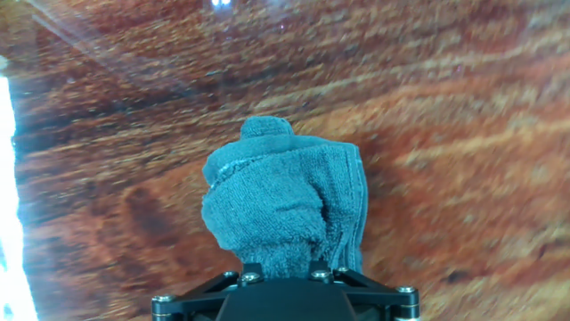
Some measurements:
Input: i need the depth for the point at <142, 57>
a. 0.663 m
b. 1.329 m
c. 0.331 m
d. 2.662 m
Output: c. 0.331 m
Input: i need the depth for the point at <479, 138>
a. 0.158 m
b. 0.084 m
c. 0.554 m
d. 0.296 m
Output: d. 0.296 m
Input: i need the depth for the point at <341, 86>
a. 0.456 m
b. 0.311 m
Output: b. 0.311 m
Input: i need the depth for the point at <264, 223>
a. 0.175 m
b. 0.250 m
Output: a. 0.175 m
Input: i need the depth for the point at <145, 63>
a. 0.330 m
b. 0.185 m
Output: a. 0.330 m
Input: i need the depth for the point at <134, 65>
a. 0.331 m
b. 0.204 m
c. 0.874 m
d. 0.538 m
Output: a. 0.331 m
